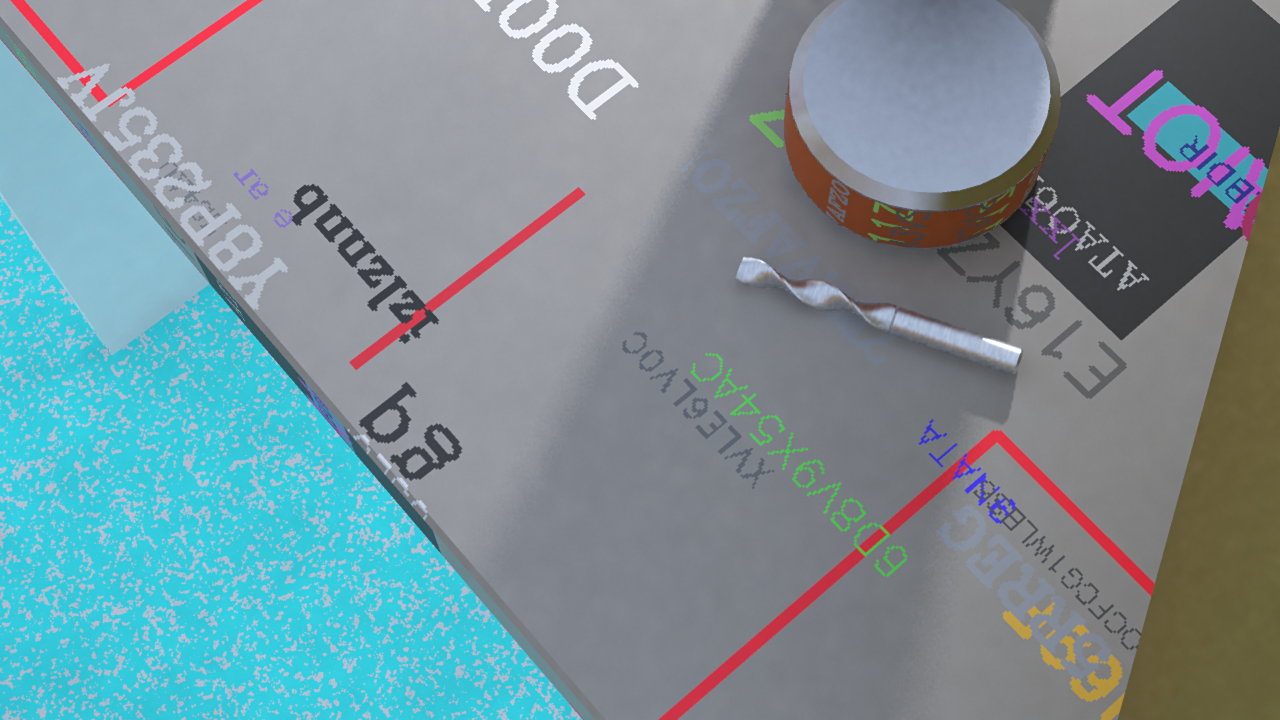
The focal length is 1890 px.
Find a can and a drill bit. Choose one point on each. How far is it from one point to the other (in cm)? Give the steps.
Can: at (920, 117), depth ~ 58.5 cm
Drill bit: at (888, 318), depth ~ 59.1 cm
Difference across the image ~ 6.3 cm
Depth difference = 59.1 - 58.5 = 0.6 cm
Straight-line distance = sqrt(difference across the image**2 + depth difference**2) = sqrt(6.3**2 + 0.6**2) = 6.3 cm
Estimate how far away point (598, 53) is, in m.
0.636
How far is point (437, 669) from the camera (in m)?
1.348
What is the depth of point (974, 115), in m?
0.586
